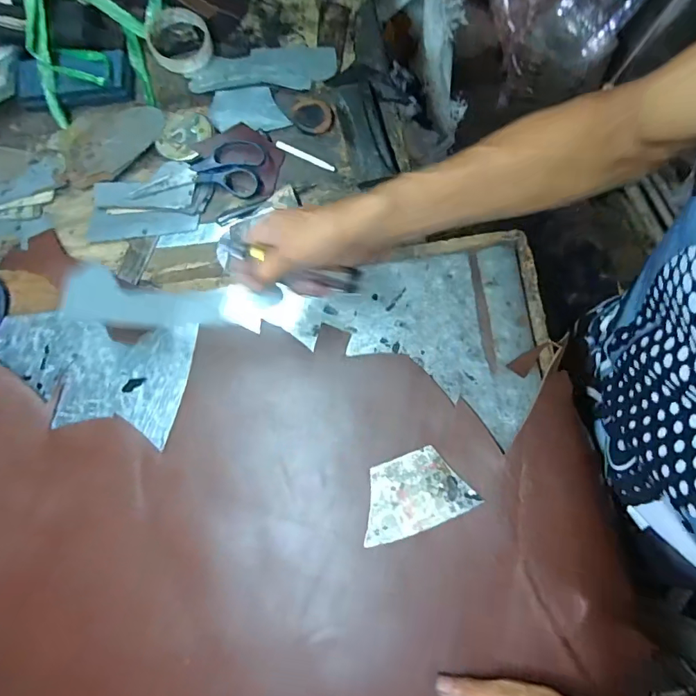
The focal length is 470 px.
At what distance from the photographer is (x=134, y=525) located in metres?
0.51

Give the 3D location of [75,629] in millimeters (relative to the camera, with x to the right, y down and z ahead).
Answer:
(-261, 270, 494)

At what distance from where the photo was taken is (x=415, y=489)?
48.3 cm

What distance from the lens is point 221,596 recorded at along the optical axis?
0.48 m

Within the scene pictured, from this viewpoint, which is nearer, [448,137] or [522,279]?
[522,279]

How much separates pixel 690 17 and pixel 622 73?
8.25 inches

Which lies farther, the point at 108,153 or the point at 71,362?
the point at 108,153

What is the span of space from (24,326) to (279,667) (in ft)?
1.53

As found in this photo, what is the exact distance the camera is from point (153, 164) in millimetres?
629

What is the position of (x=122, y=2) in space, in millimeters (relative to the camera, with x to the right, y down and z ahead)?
(-330, -511, 690)

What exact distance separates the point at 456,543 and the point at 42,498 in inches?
17.00

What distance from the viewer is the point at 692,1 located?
1161 mm

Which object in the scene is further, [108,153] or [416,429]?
[108,153]

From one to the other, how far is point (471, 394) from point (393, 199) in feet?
0.73

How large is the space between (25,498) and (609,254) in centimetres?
154.3

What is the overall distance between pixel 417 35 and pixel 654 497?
3.290ft

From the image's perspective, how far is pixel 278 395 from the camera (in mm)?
522

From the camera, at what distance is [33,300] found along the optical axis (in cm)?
58.3

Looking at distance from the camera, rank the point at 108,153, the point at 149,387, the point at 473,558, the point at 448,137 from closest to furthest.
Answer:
the point at 473,558
the point at 149,387
the point at 108,153
the point at 448,137

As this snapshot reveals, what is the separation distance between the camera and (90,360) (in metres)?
0.56

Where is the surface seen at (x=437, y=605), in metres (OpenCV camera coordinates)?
(0.087, 0.243, 0.456)

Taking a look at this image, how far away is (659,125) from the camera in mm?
299

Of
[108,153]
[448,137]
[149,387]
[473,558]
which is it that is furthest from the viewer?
[448,137]
